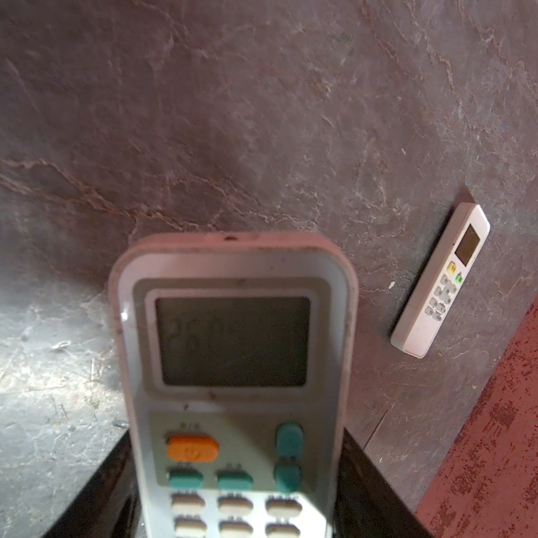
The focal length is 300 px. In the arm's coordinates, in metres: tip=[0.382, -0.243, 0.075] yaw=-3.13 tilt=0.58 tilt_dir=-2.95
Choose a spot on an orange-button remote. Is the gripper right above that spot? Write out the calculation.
Orange-button remote: pixel (194, 449)
Going straight down, the gripper lands at: (232, 442)
Error right in the picture: about -0.017 m
Error up in the picture: about 0.016 m (measured in the arm's xy plane; from this camera angle, the point appears below the landing spot)
Picture right, in the arm's axes = (cos(yaw), sin(yaw)) = (cos(-3.13), sin(-3.13)) = (-1.000, -0.012)
Picture up, in the arm's axes = (-sin(yaw), cos(yaw)) = (0.012, -1.000)
Move = error right * picture right + error up * picture up = -0.017 * (-1.000, -0.012) + 0.016 * (0.012, -1.000) = (0.017, -0.016) m
Target = tip + move = (0.382, -0.243) + (0.017, -0.016) = (0.399, -0.259) m
Length of the move = sqrt(0.017^2 + (-0.016)^2) = 0.023 m
Lined up (within 0.02 m)? 0.023 >= 0.02, so no
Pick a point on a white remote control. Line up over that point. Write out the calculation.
White remote control: pixel (463, 238)
Going straight down, the gripper lands at: (232, 442)
Error right in the picture: about 0.260 m
Error up in the picture: about 0.012 m
Picture right, in the arm's axes = (cos(yaw), sin(yaw)) = (cos(-3.13), sin(-3.13)) = (-1.000, -0.012)
Picture up, in the arm's axes = (-sin(yaw), cos(yaw)) = (0.012, -1.000)
Move = error right * picture right + error up * picture up = 0.260 * (-1.000, -0.012) + 0.012 * (0.012, -1.000) = (-0.260, -0.015) m
Target = tip + move = (0.382, -0.243) + (-0.260, -0.015) = (0.122, -0.258) m
Length of the move = sqrt((-0.260)^2 + (-0.015)^2) = 0.260 m
Lined up to begin with (within 0.02 m)? 0.260 >= 0.02, so no
